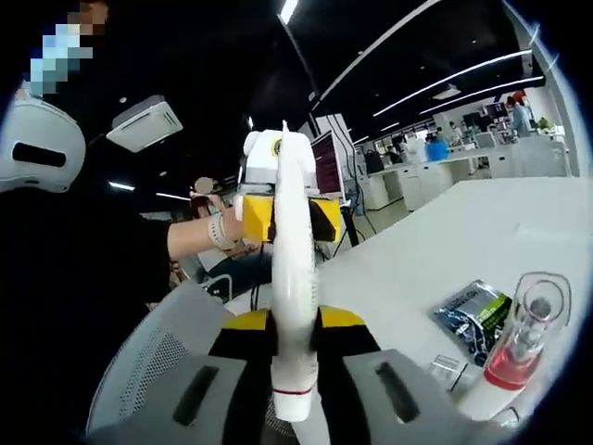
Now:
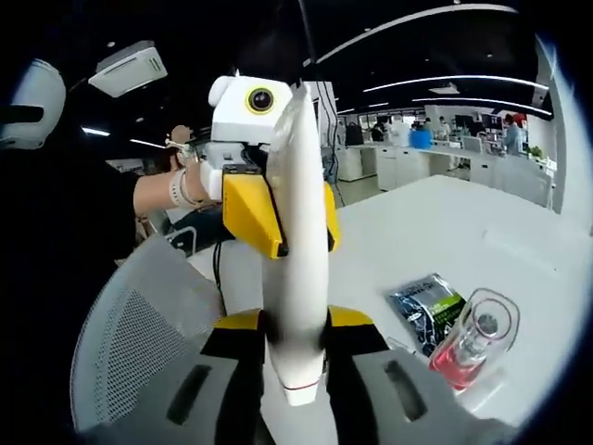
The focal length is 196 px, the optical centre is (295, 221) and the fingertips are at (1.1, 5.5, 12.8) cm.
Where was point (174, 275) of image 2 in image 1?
[210, 318]
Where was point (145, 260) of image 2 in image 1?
[178, 303]
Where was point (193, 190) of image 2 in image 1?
[230, 229]
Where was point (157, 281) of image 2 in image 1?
[192, 324]
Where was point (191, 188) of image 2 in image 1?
[228, 228]
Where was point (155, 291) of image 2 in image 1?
[189, 333]
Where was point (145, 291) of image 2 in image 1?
[178, 334]
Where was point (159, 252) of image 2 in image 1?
[193, 296]
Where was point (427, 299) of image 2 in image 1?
[473, 308]
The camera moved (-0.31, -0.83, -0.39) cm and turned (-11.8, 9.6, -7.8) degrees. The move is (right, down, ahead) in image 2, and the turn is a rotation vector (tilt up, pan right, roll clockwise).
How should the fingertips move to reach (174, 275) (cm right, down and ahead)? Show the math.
Same point in image 1: (210, 318)
Lens distortion: too large to triangulate
Estimated depth ≈ 25.8 cm
Right of the camera ≈ -19.0 cm
Down from the camera ≈ 8.5 cm
From the fingertips = (right, down, depth) - fingertips = (-19.0, 8.5, 25.8) - (1.1, 5.5, 12.8) = (-20.1, 3.0, 13.0) cm
Is that point where the fingertips would close? no
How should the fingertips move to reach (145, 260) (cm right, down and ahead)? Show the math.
Same point in image 1: (178, 303)
Lens distortion: too large to triangulate
Estimated depth ≈ 21.7 cm
Right of the camera ≈ -21.7 cm
Down from the camera ≈ 5.6 cm
From the fingertips = (right, down, depth) - fingertips = (-21.7, 5.6, 21.7) - (1.1, 5.5, 12.8) = (-22.8, 0.1, 8.9) cm
Is that point where the fingertips would close? no
